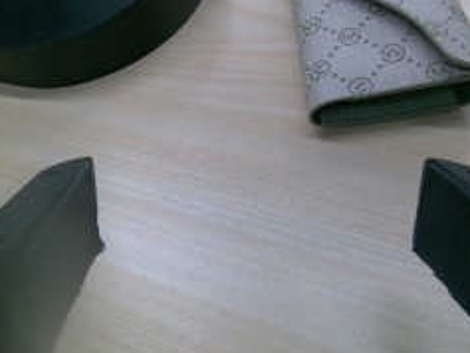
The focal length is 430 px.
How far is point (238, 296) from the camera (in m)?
0.147
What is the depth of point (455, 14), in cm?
15.8
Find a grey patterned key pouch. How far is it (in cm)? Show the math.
Position in the image: (391, 52)
Endpoints: (298, 34), (458, 7)
Apparent size = sqrt((458 - 298)^2 + (34 - 7)^2) = 162 px
Real size ≈ 6.1 cm
Depth = focal length * real size / apparent size = 430 * 6.1 / 162 = 16.2 cm
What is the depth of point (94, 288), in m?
0.161
